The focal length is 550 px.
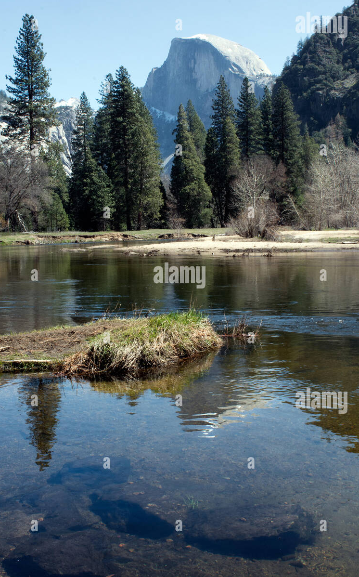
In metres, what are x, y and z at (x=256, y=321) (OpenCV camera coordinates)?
(2.22, 0.95, 15.76)

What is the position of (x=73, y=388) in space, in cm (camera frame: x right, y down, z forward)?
(-192, 181, 981)

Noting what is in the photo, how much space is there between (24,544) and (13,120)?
75144 millimetres

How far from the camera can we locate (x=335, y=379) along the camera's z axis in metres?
9.93

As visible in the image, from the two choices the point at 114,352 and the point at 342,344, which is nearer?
the point at 114,352

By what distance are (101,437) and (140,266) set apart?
90.2ft

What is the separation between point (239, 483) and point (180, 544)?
4.29 feet

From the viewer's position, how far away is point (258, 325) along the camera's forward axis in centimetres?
1510

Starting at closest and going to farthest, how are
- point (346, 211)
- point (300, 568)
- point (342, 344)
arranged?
point (300, 568)
point (342, 344)
point (346, 211)

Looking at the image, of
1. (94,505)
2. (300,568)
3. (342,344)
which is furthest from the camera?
(342,344)

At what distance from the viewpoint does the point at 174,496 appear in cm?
577

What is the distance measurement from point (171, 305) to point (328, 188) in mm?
49275

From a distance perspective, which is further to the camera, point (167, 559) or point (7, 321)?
point (7, 321)

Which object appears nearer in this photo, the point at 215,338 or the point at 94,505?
the point at 94,505

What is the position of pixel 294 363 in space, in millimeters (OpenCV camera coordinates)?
(2362, 1540, 11193)

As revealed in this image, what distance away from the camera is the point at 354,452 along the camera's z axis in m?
6.80

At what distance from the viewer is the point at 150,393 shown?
31.2 feet

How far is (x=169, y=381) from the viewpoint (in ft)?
33.3

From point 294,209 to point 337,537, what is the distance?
68.2 meters

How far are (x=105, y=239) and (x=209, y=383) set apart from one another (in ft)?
194

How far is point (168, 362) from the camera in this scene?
1129cm

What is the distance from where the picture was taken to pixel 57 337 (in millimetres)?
12311

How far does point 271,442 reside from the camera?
7176 mm
